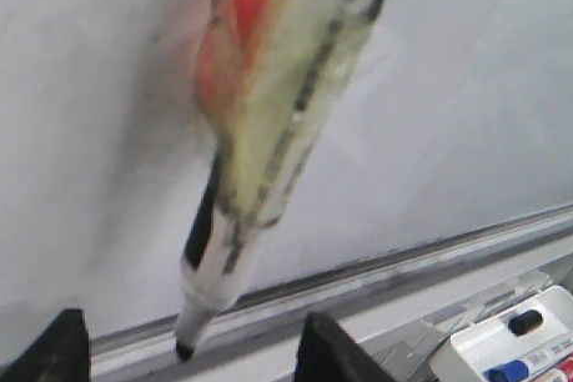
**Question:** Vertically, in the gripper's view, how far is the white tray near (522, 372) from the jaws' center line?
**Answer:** 0.221 m down

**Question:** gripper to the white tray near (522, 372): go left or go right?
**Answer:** right

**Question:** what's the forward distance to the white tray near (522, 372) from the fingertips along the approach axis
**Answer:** 0.276 m

